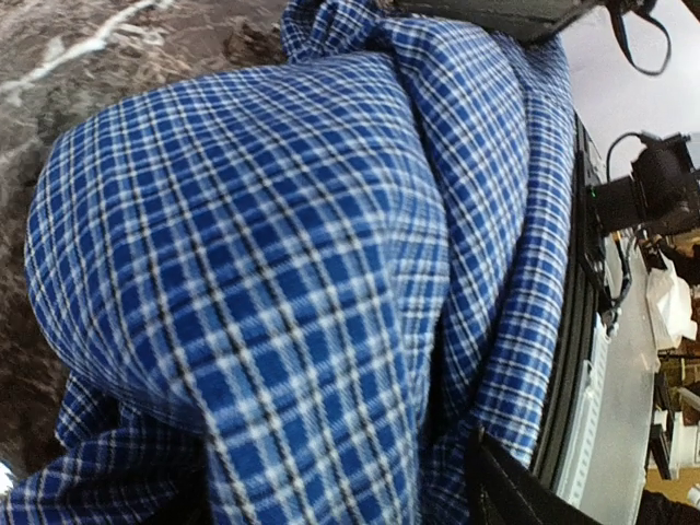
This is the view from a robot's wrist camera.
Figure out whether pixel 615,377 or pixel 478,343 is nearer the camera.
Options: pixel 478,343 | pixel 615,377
pixel 478,343

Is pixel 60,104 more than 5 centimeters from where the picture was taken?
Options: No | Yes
Yes

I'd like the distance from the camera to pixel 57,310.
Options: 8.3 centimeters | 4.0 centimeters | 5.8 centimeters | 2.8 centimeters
5.8 centimeters

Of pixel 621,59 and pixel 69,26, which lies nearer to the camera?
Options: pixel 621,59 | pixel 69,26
pixel 69,26

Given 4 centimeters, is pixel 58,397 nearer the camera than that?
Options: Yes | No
No

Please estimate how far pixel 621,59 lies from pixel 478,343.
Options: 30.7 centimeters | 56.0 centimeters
56.0 centimeters

